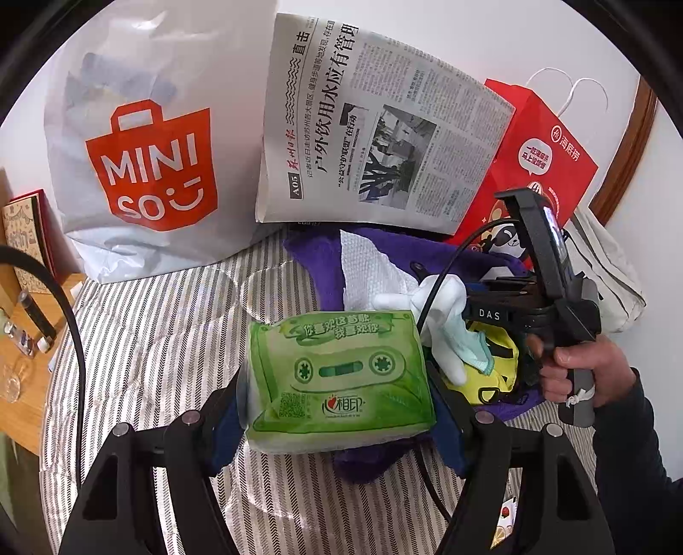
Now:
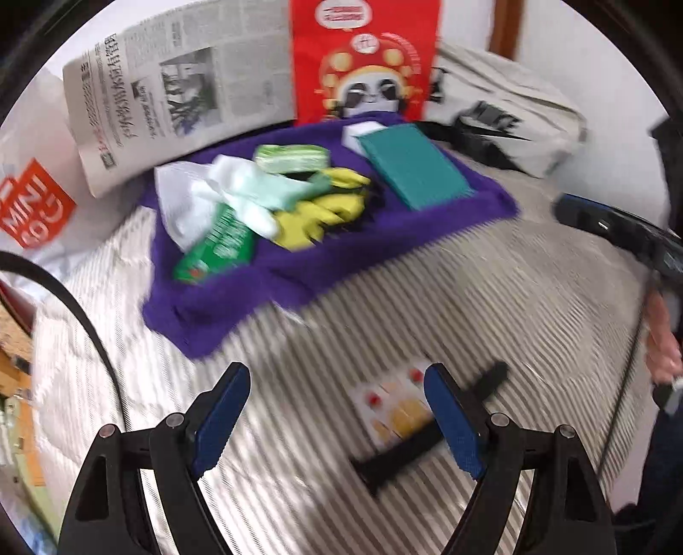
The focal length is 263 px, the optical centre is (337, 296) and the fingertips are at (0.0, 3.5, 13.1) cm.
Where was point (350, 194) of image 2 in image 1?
[509, 360]
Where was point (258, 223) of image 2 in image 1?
[458, 374]
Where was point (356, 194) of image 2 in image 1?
[513, 360]
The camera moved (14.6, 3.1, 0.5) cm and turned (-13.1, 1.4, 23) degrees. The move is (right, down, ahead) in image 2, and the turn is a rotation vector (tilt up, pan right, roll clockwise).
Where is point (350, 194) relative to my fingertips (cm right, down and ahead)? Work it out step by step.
In image 1: (509, 360)
Lens distortion: too large to triangulate
Depth: about 21.0 cm
Right of the camera: about 1.1 cm
Down from the camera: about -8.6 cm
From the fingertips = (right, down, depth) - fingertips = (1.1, -8.6, 21.0) - (0.0, 3.5, 13.1) = (1.1, -12.1, 7.9) cm
Would closing now pinch that exact spot? no
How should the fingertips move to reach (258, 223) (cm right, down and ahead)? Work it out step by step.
In image 1: (458, 374)
Lens distortion: too large to triangulate
Depth: about 18.8 cm
Right of the camera: about -6.0 cm
Down from the camera: about -5.5 cm
From the fingertips = (right, down, depth) - fingertips = (-6.0, -5.5, 18.8) - (0.0, 3.5, 13.1) = (-6.0, -9.0, 5.7) cm
Would closing now pinch that exact spot? no
